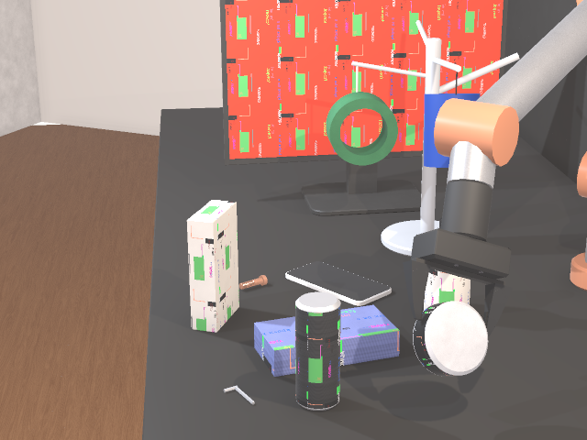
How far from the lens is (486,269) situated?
1.228 meters

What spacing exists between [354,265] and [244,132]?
14.97 inches

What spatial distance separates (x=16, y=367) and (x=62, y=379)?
172mm

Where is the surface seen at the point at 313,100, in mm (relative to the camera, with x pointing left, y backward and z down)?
(-36, -1929, -218)

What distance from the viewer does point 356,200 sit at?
1975 millimetres

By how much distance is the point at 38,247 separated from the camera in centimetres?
405.2

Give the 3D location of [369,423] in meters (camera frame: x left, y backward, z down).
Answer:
(-0.088, -1.230, 0.237)

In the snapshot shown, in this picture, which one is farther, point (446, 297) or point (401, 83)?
point (401, 83)

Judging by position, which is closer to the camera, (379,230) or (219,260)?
(219,260)

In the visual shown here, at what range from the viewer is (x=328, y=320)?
47.97 inches

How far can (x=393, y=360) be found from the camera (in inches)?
54.34

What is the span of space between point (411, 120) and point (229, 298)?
633 millimetres

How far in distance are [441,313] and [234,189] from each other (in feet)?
3.065

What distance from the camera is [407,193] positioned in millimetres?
2009

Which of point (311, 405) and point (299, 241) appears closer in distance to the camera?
point (311, 405)

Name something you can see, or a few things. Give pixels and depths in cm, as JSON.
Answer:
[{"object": "phone", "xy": [338, 283], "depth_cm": 160.3}, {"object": "box", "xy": [356, 339], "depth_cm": 136.1}]

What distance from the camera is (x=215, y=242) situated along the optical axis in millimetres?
1423

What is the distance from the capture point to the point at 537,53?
1.331 metres
